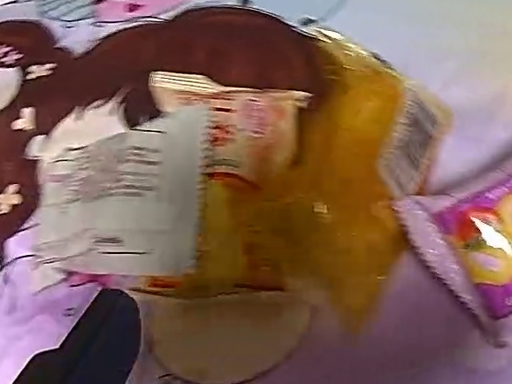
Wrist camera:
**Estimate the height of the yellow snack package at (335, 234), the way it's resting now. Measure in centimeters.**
4.4 centimetres

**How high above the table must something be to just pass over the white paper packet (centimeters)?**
4.4 centimetres

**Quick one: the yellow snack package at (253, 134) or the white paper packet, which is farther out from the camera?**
the yellow snack package

